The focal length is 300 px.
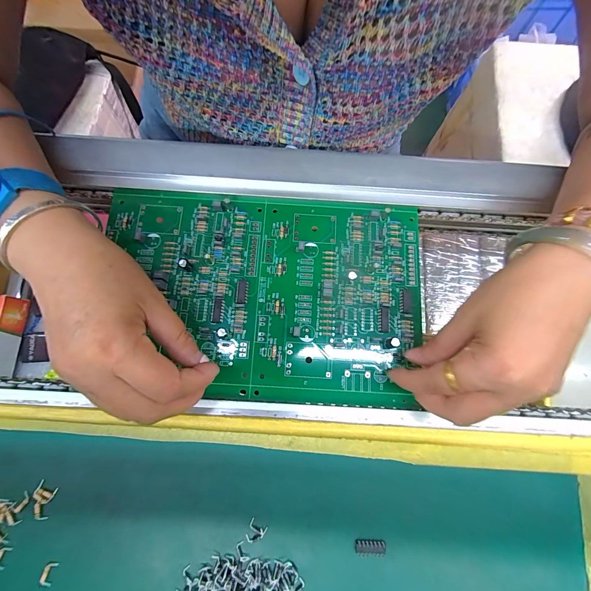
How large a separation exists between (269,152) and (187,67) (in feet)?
0.280

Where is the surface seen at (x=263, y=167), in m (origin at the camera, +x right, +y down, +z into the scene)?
(-0.028, -0.110, 0.259)

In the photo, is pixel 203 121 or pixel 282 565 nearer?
pixel 282 565

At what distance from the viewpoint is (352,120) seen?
0.257 metres

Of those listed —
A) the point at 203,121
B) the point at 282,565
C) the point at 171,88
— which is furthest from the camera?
the point at 203,121

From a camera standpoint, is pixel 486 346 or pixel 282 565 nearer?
pixel 486 346

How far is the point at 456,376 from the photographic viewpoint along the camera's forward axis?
0.175 meters

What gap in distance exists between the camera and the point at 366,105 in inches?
9.54

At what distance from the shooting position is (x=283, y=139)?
0.958 feet

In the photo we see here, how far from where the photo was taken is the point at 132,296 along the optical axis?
0.548ft

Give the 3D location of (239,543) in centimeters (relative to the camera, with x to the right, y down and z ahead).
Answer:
(-3.6, 15.9, 19.5)

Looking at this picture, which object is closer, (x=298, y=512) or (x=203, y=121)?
(x=298, y=512)

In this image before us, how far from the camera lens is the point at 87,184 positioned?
0.866 ft

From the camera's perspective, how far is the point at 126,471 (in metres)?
0.202

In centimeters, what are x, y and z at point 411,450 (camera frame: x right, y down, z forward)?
(7.8, 10.5, 20.5)

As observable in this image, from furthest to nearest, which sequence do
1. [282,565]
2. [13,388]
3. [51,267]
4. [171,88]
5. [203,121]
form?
[203,121] > [171,88] > [13,388] > [282,565] > [51,267]

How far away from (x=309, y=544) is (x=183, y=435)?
0.108 m

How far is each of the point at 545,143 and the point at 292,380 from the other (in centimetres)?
63.5

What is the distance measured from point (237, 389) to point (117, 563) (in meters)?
0.127

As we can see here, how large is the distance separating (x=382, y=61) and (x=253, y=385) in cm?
25.1

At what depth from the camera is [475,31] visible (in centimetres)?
19.8

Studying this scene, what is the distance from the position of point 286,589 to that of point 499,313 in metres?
0.212

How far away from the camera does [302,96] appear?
25.5cm
